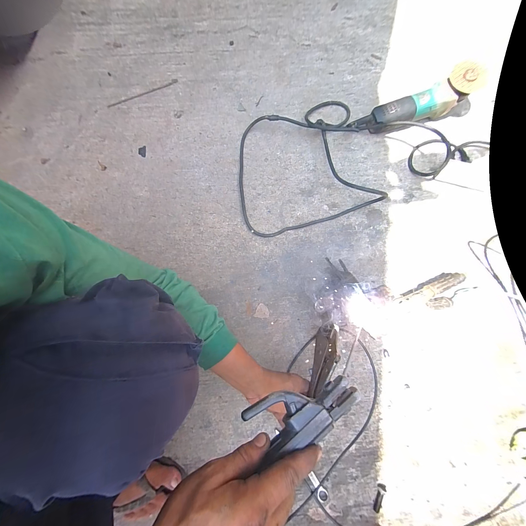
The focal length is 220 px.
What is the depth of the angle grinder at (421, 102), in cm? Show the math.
Edge pixels: (360, 130), (483, 64)
Physical size ≈ 36.6 cm
Size in the image = √((483 − 360)² + (130 − 64)²) = 140 px
Distance = focal length × physical size / size in the image = 220 × 36.6 / 140 = 57.5 cm
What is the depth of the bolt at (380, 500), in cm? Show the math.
Edge pixels: (382, 483), (376, 513)
Physical size ≈ 6.1 cm
Size in the image = √((382 − 376)² + (513 − 483)²) = 31 px
Distance = focal length × physical size / size in the image = 220 × 6.1 / 31 = 43.3 cm
